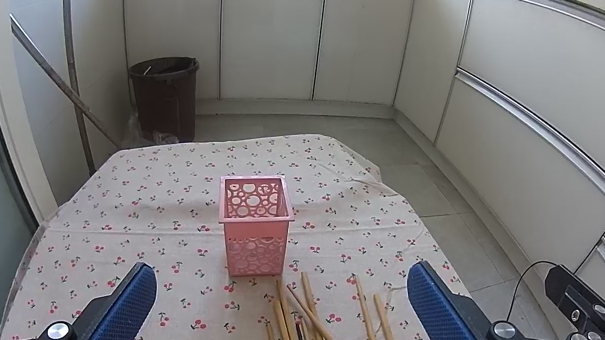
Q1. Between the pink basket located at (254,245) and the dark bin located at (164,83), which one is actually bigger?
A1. The dark bin.

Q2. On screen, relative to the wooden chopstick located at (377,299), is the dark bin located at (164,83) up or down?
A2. Up.

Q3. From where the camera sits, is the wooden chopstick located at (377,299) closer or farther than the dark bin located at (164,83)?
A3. Closer.

